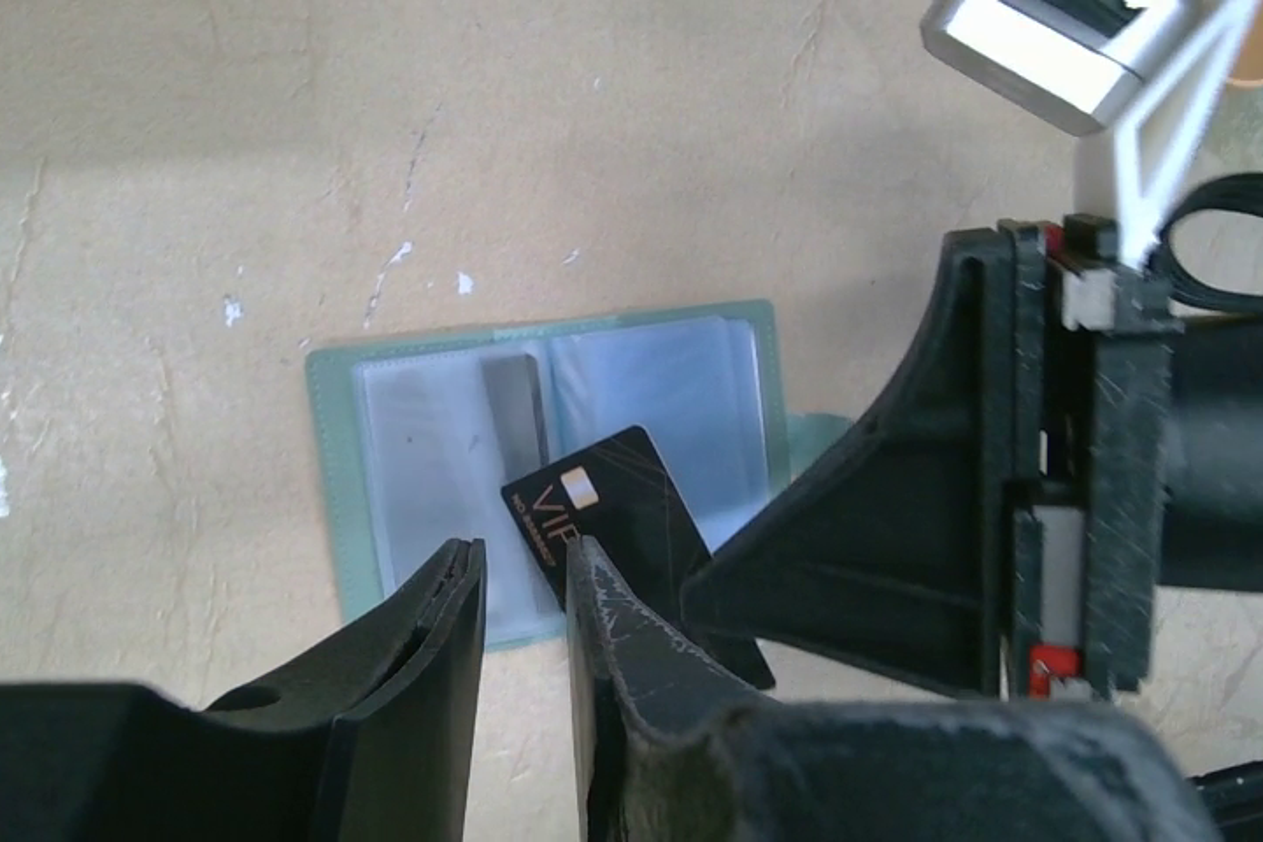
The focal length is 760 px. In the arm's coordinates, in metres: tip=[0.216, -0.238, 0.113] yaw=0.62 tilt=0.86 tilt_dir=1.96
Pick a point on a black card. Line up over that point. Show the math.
Black card: pixel (600, 495)
Going straight down, the gripper lands at: (461, 506)
Gap right in the picture ≈ 0.039 m
Gap up in the picture ≈ 0.005 m
Picture right, in the arm's axes = (cos(yaw), sin(yaw)) = (cos(0.62), sin(0.62)) = (0.814, 0.581)
Picture up, in the arm's axes = (-sin(yaw), cos(yaw)) = (-0.581, 0.814)
Move = gap right × picture right + gap up × picture up = 0.039 × (0.814, 0.581) + 0.005 × (-0.581, 0.814) = (0.029, 0.027) m
New position = tip + move = (0.216, -0.238) + (0.029, 0.027) = (0.245, -0.211) m
Distance to move = √(0.029² + 0.027²) = 0.040 m
Lined up to begin with (within 0.02 m)? 0.040 ≥ 0.02, so no
